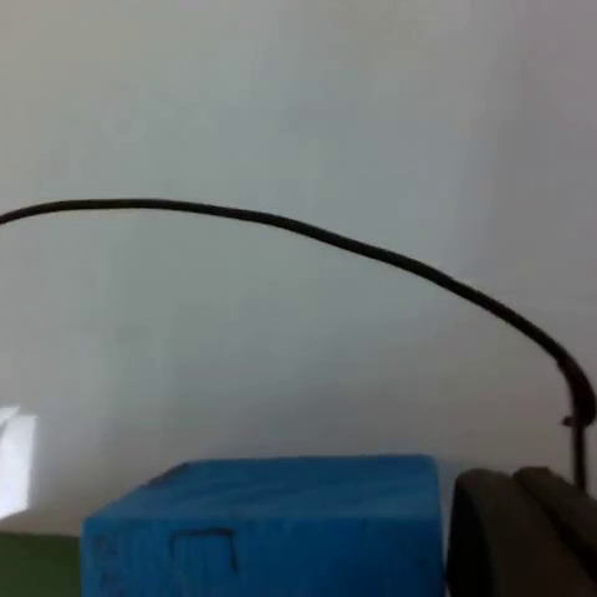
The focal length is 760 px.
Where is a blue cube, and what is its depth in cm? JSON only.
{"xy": [269, 529], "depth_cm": 9.8}
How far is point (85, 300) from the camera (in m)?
0.166
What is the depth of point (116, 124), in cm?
16.5
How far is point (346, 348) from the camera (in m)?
0.150
